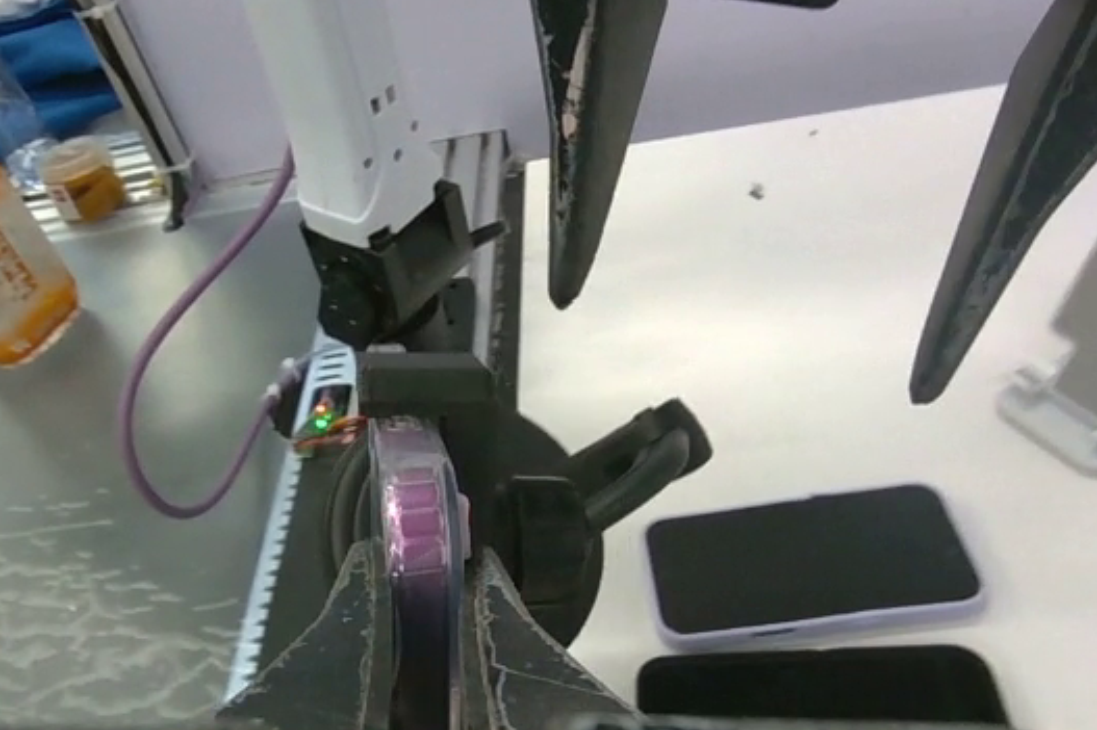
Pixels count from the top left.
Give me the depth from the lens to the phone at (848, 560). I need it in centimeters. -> approx. 42.8 centimeters
